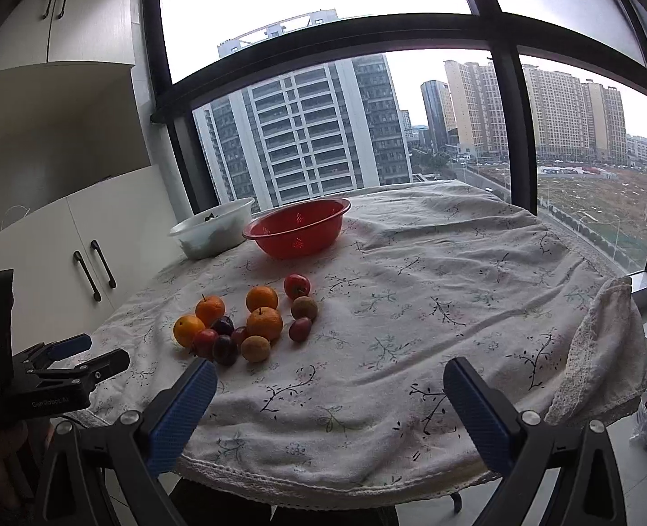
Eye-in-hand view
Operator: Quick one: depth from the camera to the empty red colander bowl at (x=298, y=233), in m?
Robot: 0.416 m
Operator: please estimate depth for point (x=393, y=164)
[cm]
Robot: 92.2 cm
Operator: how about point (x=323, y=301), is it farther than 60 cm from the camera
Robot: No
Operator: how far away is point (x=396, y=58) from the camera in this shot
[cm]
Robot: 74.4 cm
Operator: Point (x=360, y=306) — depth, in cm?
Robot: 29.5 cm
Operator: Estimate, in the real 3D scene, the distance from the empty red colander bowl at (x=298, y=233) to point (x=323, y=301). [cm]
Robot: 13.7 cm
